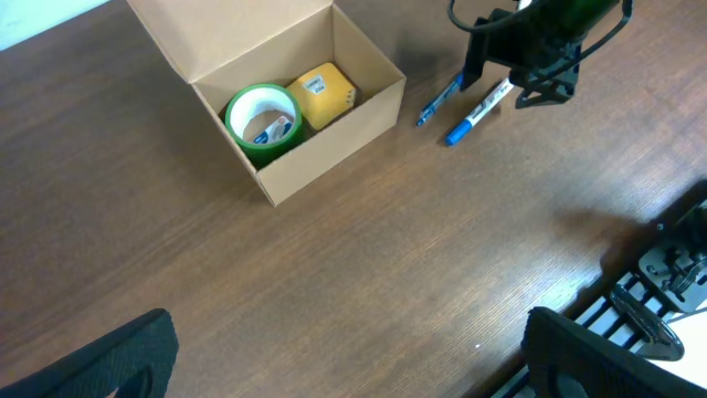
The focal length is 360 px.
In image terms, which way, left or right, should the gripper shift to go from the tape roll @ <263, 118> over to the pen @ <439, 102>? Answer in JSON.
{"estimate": "right"}

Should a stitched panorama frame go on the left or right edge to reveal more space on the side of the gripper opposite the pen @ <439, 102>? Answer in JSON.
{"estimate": "left"}

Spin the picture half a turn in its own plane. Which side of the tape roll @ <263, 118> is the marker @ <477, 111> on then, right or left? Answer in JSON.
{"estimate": "left"}

